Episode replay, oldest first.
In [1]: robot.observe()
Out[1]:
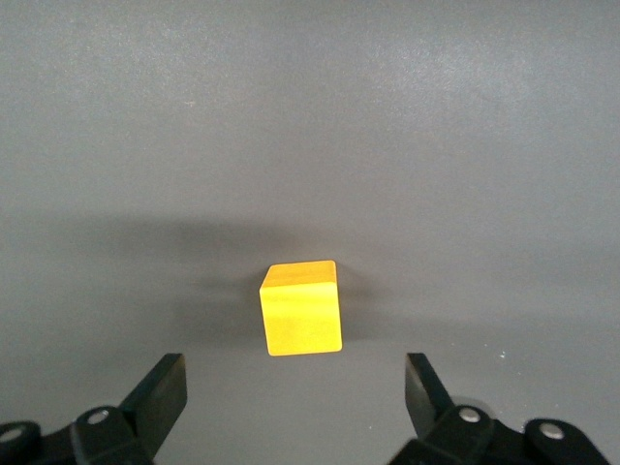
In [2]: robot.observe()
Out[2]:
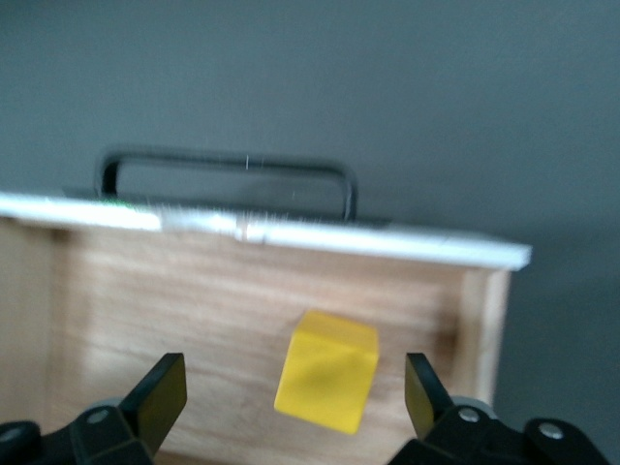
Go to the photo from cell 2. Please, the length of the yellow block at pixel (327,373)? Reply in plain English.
The true length of the yellow block at pixel (327,373), not its pixel size, is 0.067m.
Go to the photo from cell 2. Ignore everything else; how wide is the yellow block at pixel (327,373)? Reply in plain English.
The yellow block at pixel (327,373) has a width of 0.048m.
